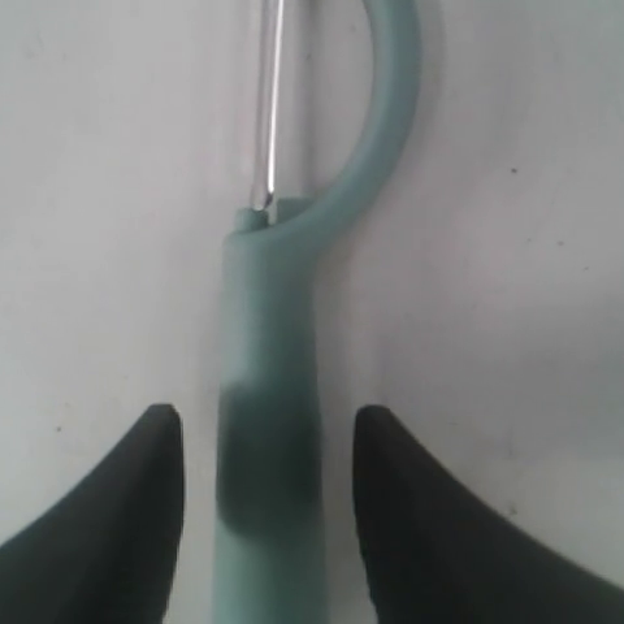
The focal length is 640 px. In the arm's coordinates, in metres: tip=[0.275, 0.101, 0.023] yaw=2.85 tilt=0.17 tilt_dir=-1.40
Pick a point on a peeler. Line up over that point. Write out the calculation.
Peeler: at (269, 298)
Where the gripper would land: (260, 454)
Offset right in the image ≈ 0.001 m
Offset up in the image ≈ 0.029 m
Image right, in the arm's axes = (cos(yaw), sin(yaw)) = (cos(2.85), sin(2.85)) = (-0.958, 0.287)
Image up, in the arm's axes = (-sin(yaw), cos(yaw)) = (-0.287, -0.958)
Move = offset right * image right + offset up * image up = 0.001 * (-0.958, 0.287) + 0.029 * (-0.287, -0.958) = (-0.009, -0.027) m
New position = tip + move = (0.275, 0.101) + (-0.009, -0.027) = (0.266, 0.074) m
Length of the move = sqrt((-0.009)^2 + (-0.027)^2) = 0.028 m
Lined up before moving (within 0.02 m)? 0.028 >= 0.02, so no
